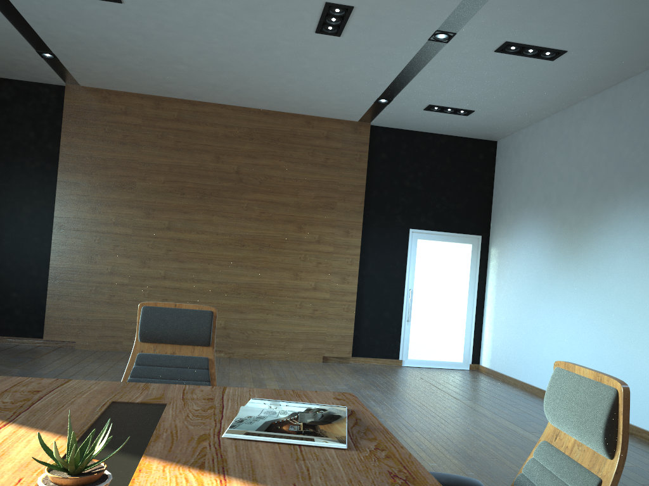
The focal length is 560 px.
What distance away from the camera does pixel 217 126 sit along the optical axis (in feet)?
27.0

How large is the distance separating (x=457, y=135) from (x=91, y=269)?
5.89m

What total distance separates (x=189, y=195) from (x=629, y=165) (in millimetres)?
5646

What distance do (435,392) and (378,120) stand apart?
13.4 ft

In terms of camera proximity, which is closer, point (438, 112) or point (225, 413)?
point (225, 413)

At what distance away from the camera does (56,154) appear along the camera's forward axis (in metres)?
7.97

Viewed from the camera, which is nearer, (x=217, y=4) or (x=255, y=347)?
(x=217, y=4)

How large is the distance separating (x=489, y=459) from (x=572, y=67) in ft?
13.5

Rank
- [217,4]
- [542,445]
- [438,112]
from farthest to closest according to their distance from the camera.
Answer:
[438,112] → [217,4] → [542,445]

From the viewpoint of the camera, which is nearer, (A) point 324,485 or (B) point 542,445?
(A) point 324,485

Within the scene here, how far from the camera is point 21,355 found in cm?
706

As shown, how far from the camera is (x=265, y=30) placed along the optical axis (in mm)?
5600

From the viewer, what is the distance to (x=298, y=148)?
8.44 metres

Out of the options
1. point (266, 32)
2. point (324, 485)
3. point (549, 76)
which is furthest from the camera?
point (549, 76)

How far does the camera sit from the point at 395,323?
28.8ft

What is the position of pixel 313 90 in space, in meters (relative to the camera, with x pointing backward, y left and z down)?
(-7.32, 0.14, -2.33)

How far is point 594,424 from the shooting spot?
148 cm

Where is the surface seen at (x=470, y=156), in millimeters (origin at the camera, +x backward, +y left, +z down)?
(-8989, -2339, -1801)

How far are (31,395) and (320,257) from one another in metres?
6.53

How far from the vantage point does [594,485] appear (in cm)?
145

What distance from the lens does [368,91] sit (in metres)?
7.16

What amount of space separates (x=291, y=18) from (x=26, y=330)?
5700 mm

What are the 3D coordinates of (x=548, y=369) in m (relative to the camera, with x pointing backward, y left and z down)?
(-7.10, -2.83, 1.28)
